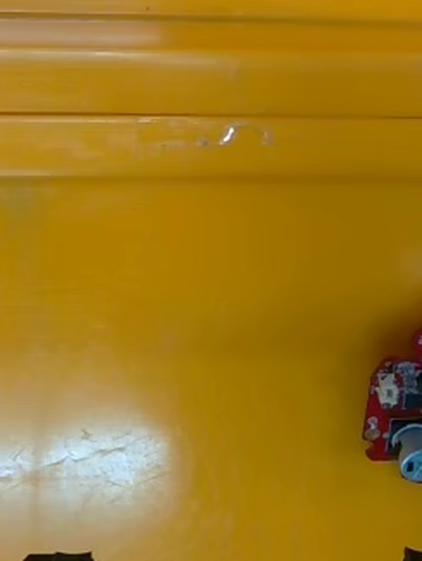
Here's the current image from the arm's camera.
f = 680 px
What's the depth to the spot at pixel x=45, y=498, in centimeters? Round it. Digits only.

28

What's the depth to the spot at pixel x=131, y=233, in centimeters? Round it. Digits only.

23

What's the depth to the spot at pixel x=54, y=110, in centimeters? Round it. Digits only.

16

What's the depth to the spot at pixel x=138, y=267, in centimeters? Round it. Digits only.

24

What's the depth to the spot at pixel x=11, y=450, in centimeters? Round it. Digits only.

27

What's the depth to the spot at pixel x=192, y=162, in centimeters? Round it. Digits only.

16

